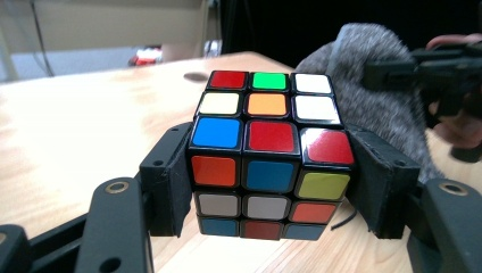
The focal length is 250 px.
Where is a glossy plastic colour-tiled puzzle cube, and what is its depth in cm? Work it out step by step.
Location: (269, 156)
Opposite edges: (187, 152), (352, 159)
Span in the image = sqrt((352 - 187)^2 + (159 - 152)^2) = 165 px
Real span ≈ 5.4 cm
Distance = focal length * real span / span in the image = 250 * 5.4 / 165 = 8.2 cm
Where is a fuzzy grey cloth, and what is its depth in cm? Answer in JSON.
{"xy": [385, 112], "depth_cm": 21.9}
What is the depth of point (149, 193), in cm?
7.0
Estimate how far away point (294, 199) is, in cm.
8.9
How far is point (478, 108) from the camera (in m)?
0.212
